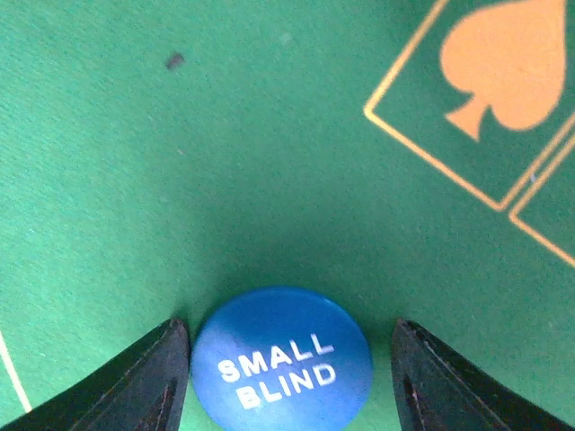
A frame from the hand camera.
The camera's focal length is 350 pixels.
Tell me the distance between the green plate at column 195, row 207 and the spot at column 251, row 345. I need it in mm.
I can't spot any green plate.
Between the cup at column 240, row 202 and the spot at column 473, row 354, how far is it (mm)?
I can't find the cup in this picture.
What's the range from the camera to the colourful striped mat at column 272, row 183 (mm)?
This photo doesn't show any colourful striped mat.
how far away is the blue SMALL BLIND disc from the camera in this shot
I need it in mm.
91 millimeters
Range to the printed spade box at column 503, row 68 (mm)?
78 millimeters
